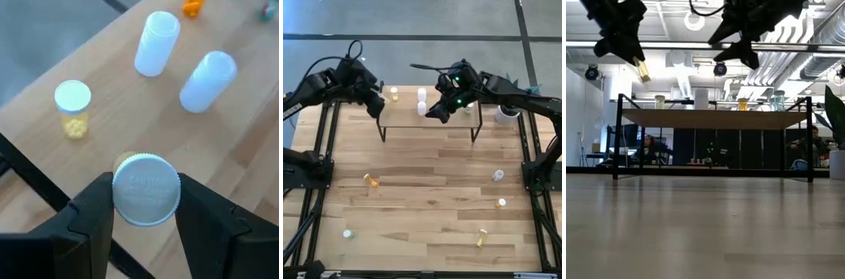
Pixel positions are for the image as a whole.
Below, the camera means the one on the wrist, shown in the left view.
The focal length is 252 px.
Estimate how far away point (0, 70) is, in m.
1.347
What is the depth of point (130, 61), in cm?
27.9
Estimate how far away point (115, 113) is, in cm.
25.3
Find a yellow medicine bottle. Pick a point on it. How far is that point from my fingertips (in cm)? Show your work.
Where the fingertips would meet: at (148, 185), depth ≈ 11.0 cm
Yellow medicine bottle: at (145, 188), depth ≈ 9.4 cm
Ahead = object depth - fingertip depth = 9.4 - 11.0 = -1.6 cm
Right of the fingertips ≈ -0.2 cm
Down from the fingertips ≈ -0.1 cm
Straight-line distance = √(ahead² + right² + down²) = √((-1.6)² + (-0.2)² + (-0.1)²) = 1.6 cm
